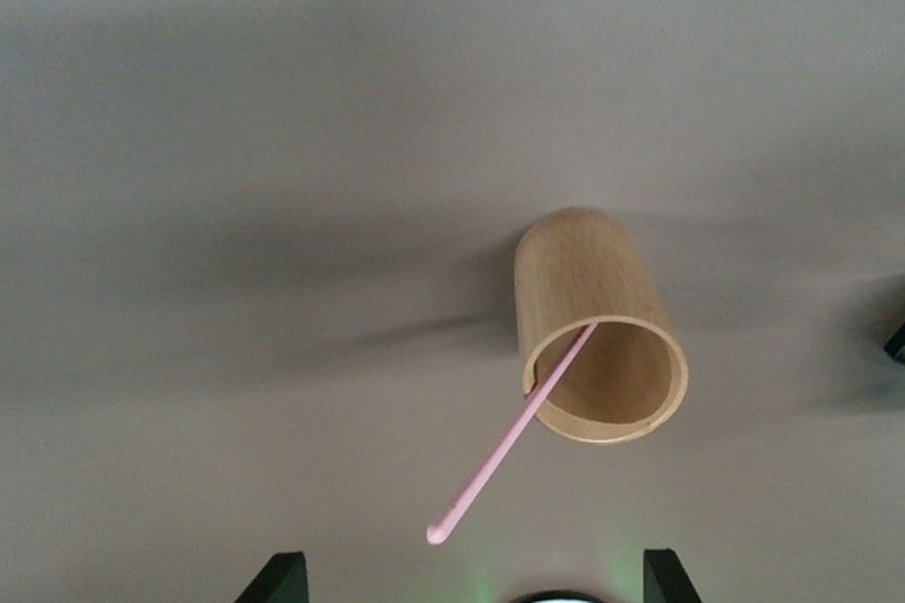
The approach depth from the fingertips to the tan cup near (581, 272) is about 16.1 centimetres.
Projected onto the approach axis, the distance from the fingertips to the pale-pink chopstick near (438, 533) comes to 7.6 centimetres.
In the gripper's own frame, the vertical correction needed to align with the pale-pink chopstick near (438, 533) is 2.6 centimetres down.
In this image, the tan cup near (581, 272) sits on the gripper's right.
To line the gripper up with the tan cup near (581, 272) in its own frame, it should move 4.4 centimetres right and 7.3 centimetres up.
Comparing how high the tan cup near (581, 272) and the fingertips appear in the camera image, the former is higher.
